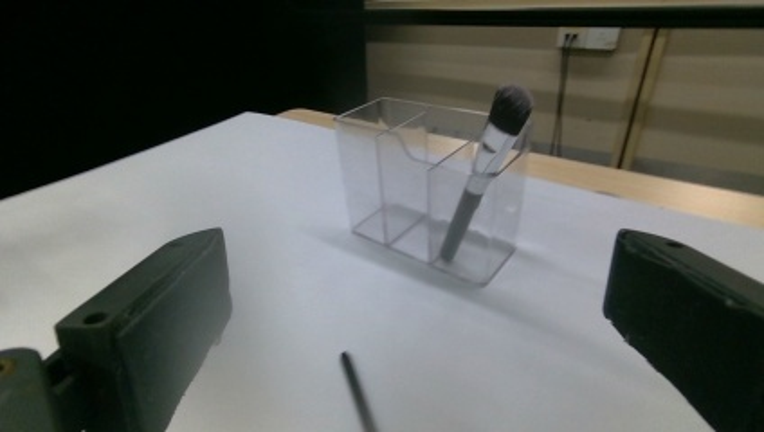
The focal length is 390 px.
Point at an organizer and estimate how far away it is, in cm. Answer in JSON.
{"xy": [406, 211], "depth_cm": 27.7}
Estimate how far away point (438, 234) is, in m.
0.267
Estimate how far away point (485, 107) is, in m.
1.517
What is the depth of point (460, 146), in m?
0.288
